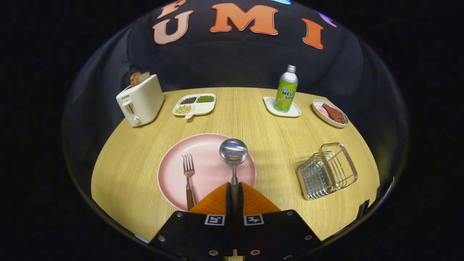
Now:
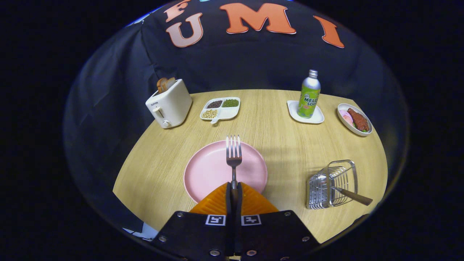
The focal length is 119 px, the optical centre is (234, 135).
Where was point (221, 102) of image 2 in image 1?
[195, 98]
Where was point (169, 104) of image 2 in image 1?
[141, 98]
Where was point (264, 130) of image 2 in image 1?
[242, 124]
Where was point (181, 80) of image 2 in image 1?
[155, 75]
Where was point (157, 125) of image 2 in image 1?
[126, 124]
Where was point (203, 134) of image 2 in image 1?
[176, 130]
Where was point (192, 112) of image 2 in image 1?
[164, 109]
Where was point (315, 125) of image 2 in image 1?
[292, 118]
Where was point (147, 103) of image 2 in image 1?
[118, 96]
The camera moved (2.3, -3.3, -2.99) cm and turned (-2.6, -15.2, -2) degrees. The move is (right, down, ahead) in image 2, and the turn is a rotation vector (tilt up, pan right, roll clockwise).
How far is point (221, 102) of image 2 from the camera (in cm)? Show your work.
Same point in image 1: (195, 98)
Lens distortion: too large to triangulate
Depth by eye ≈ 49.4 cm
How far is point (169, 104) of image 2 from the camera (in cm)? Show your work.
Same point in image 1: (141, 98)
Lens distortion: too large to triangulate
Depth by eye ≈ 36.7 cm
